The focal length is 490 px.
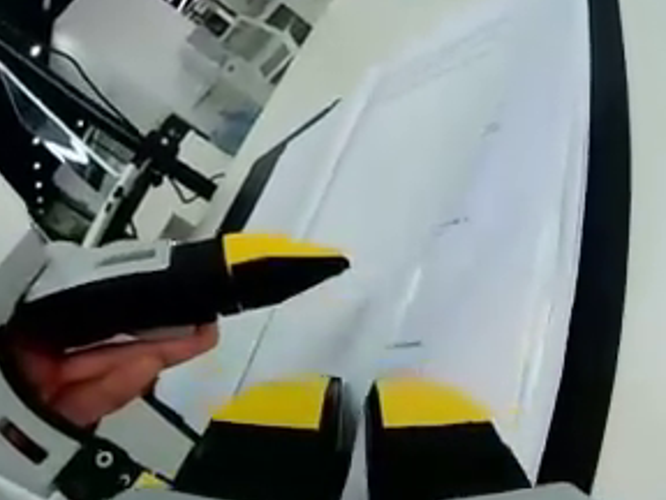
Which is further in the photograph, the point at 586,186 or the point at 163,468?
the point at 163,468

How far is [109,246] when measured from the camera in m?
0.196

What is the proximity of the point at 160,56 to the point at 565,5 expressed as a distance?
184.46 inches

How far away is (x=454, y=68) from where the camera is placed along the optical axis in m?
0.264

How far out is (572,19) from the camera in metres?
0.191

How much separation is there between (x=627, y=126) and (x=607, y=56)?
0.139 ft

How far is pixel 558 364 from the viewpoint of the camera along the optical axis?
4.71 inches

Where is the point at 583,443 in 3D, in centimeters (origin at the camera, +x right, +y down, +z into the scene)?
(6.2, 5.1, 10.6)

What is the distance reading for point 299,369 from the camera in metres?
0.229

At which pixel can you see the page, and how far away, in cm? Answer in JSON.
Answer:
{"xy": [486, 158], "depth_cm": 19.4}

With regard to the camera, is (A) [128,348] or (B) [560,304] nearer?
(B) [560,304]

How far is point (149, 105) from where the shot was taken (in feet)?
13.987

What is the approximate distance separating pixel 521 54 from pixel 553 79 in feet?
0.130

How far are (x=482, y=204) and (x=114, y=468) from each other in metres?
0.157

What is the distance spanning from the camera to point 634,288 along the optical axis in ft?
0.384

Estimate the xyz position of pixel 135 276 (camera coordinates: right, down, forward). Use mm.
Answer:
(-77, 12, 181)

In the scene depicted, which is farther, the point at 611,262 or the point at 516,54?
the point at 516,54

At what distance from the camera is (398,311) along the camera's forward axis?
0.625 feet
